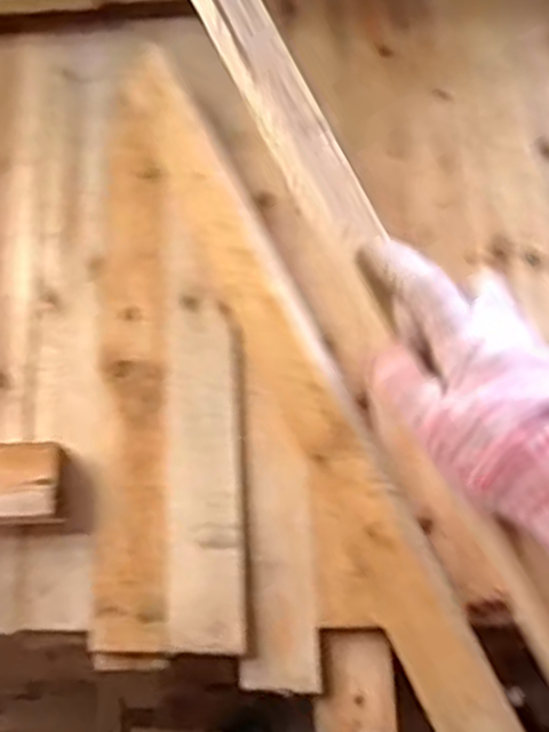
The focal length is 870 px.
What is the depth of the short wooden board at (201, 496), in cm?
51.5
